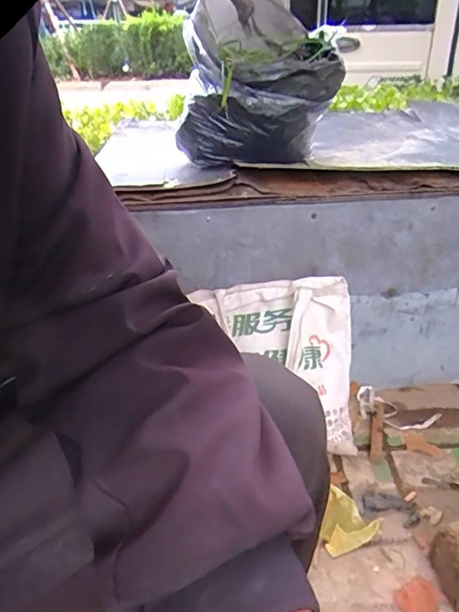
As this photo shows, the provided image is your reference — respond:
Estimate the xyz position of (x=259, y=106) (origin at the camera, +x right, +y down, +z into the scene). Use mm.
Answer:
(55, -364, 871)

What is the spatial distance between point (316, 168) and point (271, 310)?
1.107 feet

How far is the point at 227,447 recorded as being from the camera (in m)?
0.248

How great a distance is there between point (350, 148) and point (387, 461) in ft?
2.393

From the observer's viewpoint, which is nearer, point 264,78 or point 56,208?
point 56,208

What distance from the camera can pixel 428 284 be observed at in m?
0.977

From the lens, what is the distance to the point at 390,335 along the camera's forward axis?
104.3 centimetres

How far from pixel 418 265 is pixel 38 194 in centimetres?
84.3

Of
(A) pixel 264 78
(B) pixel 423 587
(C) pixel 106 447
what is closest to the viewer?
(C) pixel 106 447

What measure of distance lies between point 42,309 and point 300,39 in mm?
895

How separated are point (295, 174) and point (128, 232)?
2.238 feet

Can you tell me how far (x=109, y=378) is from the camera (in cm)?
27.8

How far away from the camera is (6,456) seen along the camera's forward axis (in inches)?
13.03

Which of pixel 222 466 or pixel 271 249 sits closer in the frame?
pixel 222 466

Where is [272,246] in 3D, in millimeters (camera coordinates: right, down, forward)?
(82, -113, 909)

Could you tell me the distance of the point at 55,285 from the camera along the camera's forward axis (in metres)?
0.268

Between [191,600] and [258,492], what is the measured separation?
0.054m

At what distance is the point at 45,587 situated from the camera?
0.314 metres

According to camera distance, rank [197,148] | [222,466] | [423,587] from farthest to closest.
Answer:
[197,148], [423,587], [222,466]

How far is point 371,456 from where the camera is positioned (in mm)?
931

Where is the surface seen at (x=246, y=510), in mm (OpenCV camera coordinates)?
(8, 94, 221)

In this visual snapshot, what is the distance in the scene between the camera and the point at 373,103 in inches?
69.70
